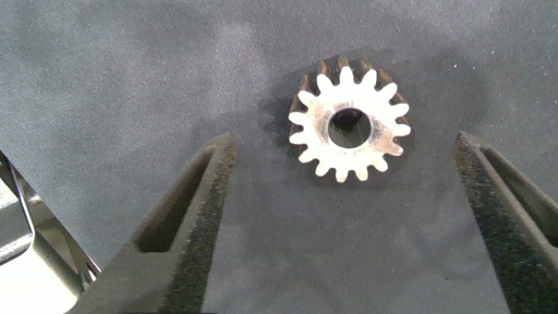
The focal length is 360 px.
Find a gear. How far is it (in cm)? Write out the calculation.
Pixel: (346, 97)
Edge pixels: (293, 100), (395, 138)
Size in pixels = √((395 − 293)² + (138 − 100)²) = 109 px
Actual size ≈ 3.9 cm
Distance = focal length × actual size / size in pixels = 360 × 3.9 / 109 = 12.9 cm
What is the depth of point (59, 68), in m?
0.140
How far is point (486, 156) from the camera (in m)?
0.111
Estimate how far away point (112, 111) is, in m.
0.147
